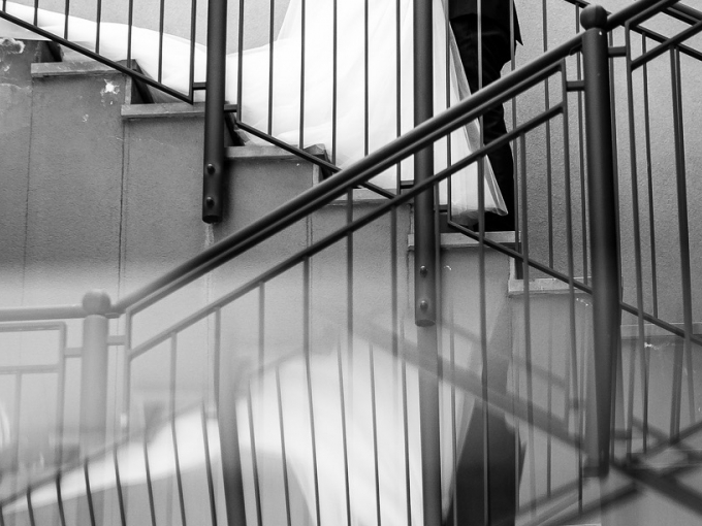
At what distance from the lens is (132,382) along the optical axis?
16.0ft

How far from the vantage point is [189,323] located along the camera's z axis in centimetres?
422

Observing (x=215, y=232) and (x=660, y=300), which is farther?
(x=660, y=300)

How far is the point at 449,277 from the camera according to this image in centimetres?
487

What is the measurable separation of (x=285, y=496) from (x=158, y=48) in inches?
72.5

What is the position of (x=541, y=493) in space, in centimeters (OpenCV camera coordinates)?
(54, 65, 412)

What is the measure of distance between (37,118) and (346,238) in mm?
1220

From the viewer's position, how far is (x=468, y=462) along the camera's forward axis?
445 centimetres

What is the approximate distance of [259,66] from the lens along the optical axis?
553 cm

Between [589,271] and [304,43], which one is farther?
[304,43]

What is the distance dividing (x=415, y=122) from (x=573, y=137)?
6.52ft

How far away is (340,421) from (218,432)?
0.38 meters

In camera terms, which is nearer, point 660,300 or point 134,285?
point 134,285

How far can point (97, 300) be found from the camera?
434 centimetres

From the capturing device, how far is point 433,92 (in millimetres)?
5197

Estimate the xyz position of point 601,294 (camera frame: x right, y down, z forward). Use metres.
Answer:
(0.65, 0.08, 3.82)

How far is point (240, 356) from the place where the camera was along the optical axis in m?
4.87

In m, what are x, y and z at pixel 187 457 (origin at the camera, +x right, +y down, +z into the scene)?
(-0.51, 0.60, 4.60)

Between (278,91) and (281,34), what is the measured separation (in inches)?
12.7

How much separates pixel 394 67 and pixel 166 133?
87cm

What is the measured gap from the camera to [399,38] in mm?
4980
